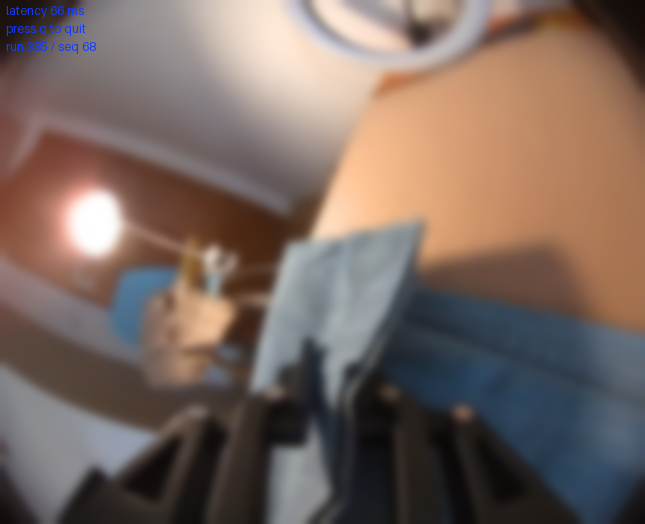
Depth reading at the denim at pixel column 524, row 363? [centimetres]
about 6.9 centimeters
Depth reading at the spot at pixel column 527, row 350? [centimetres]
about 6.9 centimeters
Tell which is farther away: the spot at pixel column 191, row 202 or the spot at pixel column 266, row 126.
the spot at pixel column 191, row 202
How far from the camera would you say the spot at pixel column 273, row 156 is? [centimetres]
about 88.3 centimeters
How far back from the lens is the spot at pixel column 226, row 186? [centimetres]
about 122.7 centimeters
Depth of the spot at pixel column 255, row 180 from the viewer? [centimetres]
about 123.5 centimeters
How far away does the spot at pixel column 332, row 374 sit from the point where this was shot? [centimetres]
about 8.9 centimeters
